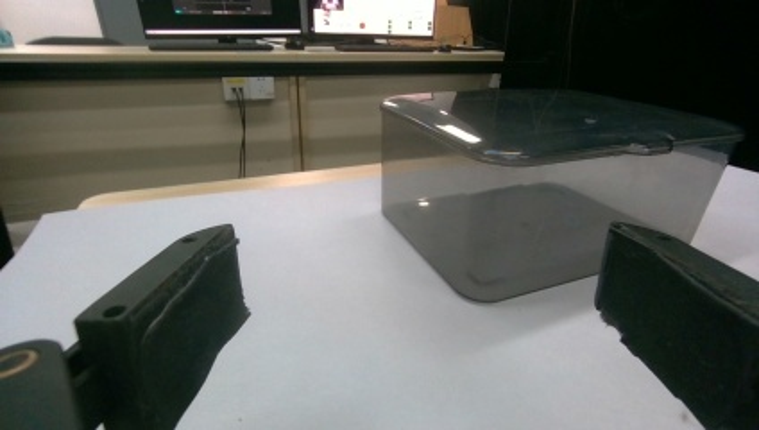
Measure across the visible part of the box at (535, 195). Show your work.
Physical span ≈ 25.8 cm
Endpoints: (382, 195), (713, 195)
Span in pixels = 713 − 382 = 331 px
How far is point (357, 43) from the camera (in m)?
1.745
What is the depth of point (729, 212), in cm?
39.3
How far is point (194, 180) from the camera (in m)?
1.402
